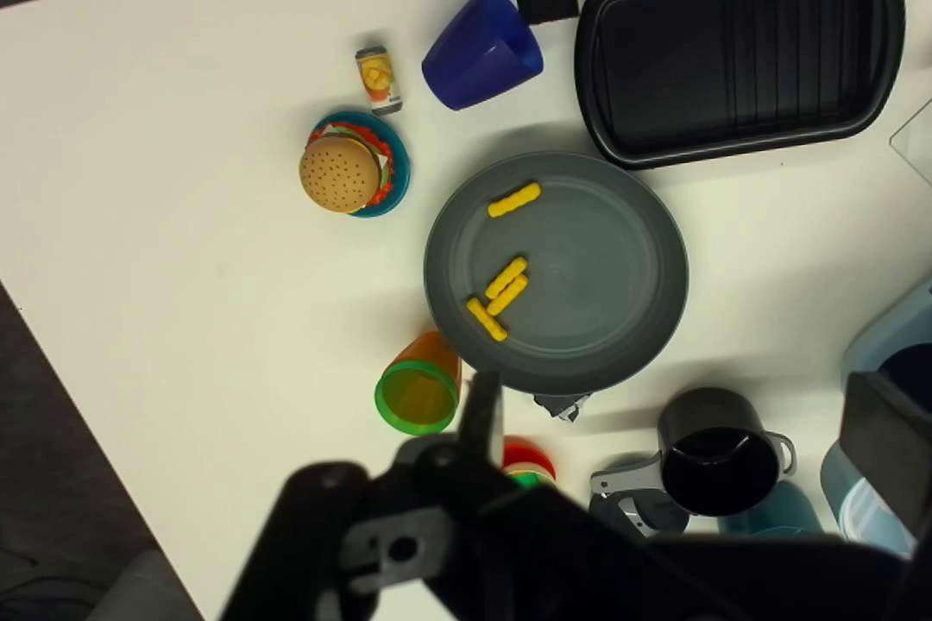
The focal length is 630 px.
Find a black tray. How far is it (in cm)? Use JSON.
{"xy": [743, 77], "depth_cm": 54.4}
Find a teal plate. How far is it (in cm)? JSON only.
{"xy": [400, 172], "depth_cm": 59.1}
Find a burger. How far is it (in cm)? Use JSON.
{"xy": [340, 174], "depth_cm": 54.1}
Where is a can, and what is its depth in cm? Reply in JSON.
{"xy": [378, 78], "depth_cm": 54.3}
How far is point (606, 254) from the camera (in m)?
0.618
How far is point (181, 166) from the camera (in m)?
0.616
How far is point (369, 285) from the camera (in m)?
0.659
